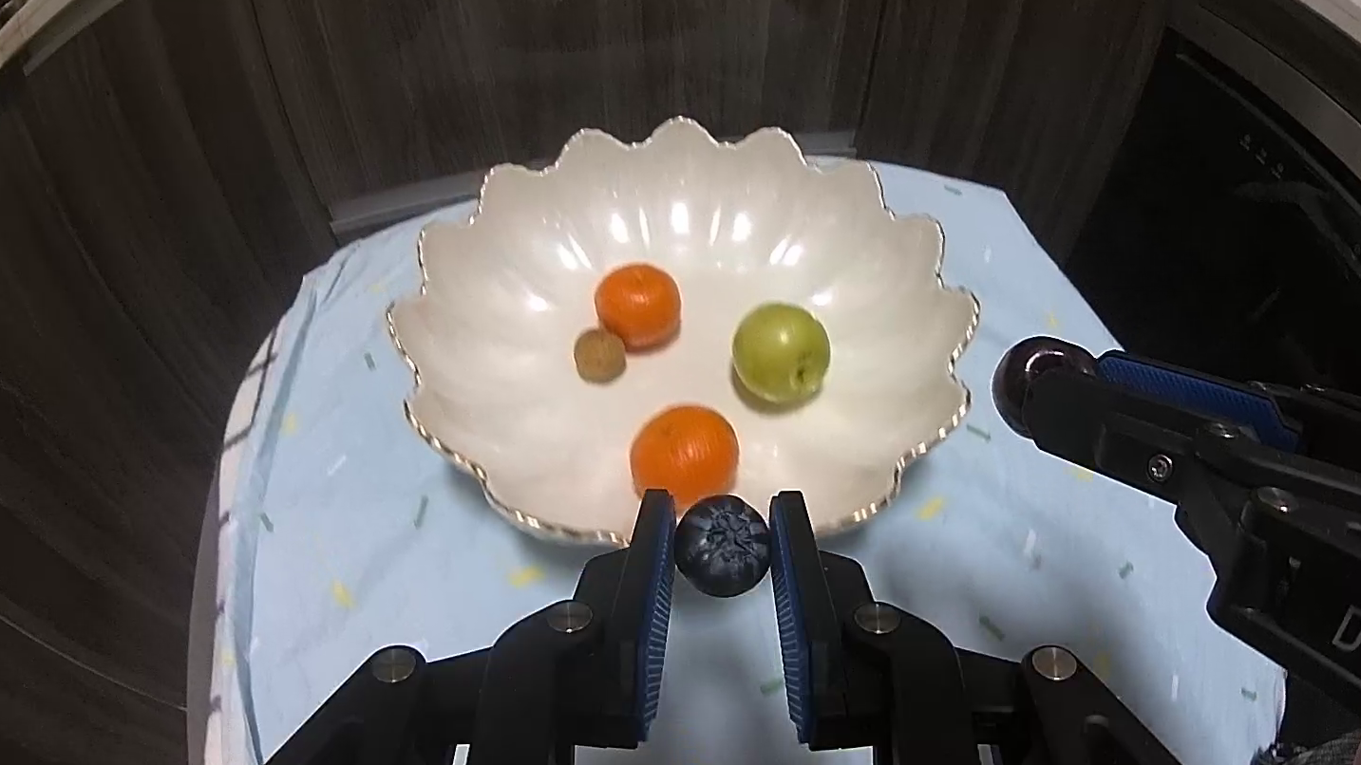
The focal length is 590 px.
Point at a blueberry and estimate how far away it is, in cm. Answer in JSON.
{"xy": [720, 535], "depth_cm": 11.4}
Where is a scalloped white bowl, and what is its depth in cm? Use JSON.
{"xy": [746, 222], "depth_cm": 36.4}
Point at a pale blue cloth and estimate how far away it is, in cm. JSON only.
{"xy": [367, 544], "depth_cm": 23.3}
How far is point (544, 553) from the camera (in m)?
0.243
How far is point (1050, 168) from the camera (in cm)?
69.6
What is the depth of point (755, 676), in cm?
21.6
